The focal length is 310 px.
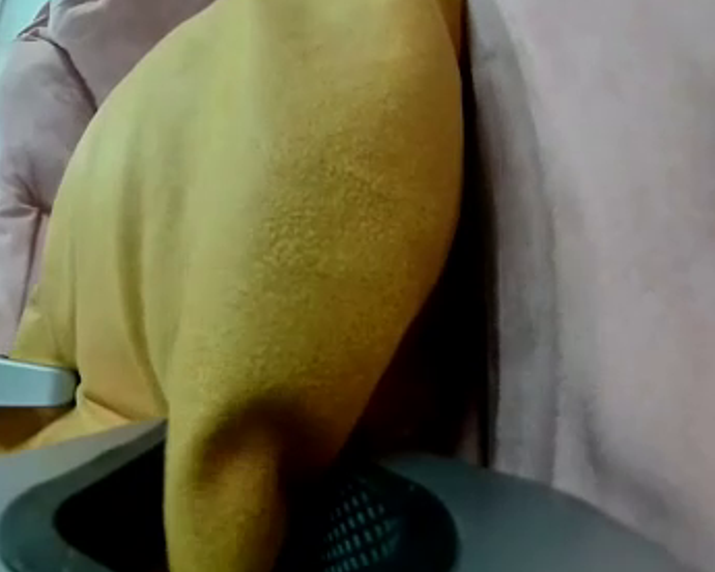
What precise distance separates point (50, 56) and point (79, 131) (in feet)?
0.45

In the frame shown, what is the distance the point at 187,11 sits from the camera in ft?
0.68

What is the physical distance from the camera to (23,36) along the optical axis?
0.20 metres

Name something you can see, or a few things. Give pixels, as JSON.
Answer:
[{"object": "pillow", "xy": [278, 231]}]

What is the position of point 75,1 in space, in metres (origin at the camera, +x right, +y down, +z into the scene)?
(-0.286, -0.341, 0.176)

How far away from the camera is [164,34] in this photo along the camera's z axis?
0.22 metres

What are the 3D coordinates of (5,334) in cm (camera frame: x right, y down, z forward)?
(-34.0, 5.8, 17.9)

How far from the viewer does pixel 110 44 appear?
0.22 metres

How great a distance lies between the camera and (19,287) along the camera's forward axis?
0.655ft

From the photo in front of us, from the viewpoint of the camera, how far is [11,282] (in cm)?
19.6

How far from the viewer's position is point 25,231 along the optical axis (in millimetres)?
217

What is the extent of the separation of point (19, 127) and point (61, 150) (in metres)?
0.08

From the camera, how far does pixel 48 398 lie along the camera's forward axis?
0.12m
